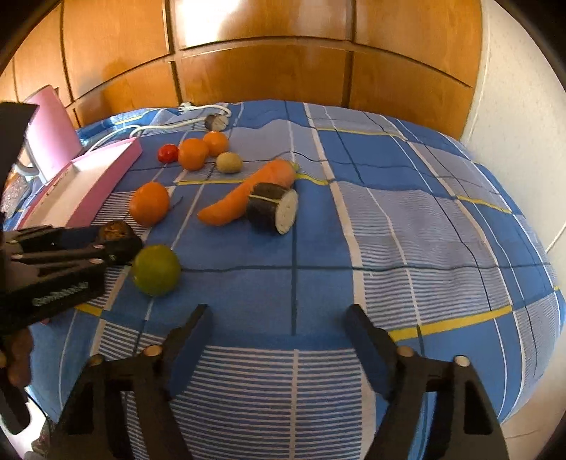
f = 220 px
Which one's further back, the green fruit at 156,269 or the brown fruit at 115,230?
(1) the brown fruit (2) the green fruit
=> (1)
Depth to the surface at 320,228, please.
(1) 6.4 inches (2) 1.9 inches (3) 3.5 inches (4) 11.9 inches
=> (1)
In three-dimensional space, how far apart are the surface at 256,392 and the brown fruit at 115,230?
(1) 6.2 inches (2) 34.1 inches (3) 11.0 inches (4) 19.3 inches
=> (1)
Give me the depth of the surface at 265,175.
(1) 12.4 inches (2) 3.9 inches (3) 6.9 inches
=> (3)
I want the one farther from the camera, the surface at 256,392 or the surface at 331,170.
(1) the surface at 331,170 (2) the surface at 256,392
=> (1)
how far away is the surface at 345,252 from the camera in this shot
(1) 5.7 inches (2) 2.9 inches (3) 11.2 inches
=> (1)
